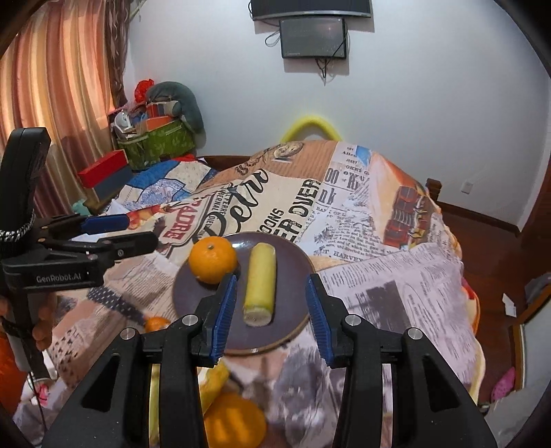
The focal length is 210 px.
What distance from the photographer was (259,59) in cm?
110.2

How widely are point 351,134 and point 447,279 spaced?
1.246 m

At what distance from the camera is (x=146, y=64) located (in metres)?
1.280

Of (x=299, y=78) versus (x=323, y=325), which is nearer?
(x=323, y=325)

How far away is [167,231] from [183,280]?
135 mm

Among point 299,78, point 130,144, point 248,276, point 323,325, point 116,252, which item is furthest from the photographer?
point 130,144

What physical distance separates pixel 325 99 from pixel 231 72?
0.695 meters

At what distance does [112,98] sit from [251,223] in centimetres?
204.6

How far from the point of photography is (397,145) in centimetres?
116.3

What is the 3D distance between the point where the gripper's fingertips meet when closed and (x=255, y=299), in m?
0.114

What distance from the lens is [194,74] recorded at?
128.0 centimetres

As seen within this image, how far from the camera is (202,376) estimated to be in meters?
0.133

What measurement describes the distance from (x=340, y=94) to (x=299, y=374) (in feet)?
4.662

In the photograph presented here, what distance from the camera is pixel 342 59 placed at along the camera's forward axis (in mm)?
931

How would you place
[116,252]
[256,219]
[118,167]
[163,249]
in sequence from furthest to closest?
1. [118,167]
2. [256,219]
3. [163,249]
4. [116,252]

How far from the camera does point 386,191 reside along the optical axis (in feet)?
1.550

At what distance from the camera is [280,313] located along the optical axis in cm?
24.6

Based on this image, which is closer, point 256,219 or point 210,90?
point 256,219

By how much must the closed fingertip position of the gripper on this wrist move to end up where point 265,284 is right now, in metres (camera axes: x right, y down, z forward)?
(-0.006, 0.031, 0.122)

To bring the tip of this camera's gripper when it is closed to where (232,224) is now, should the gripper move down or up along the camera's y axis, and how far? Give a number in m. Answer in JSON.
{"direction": "up", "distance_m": 0.045}

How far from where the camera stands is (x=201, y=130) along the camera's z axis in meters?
1.556

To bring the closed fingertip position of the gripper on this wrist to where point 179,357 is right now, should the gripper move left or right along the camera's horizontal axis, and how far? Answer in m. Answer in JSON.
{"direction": "left", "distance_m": 0.029}

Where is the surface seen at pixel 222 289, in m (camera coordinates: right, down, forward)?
(-0.022, 0.029, 0.097)

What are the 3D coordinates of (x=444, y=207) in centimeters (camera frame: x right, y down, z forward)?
(136.8, -16.3, 124.9)

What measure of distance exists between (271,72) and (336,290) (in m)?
1.426

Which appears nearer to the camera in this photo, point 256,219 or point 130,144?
point 256,219

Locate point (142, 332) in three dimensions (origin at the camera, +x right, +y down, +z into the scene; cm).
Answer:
(-16.9, 13.8, 22.4)
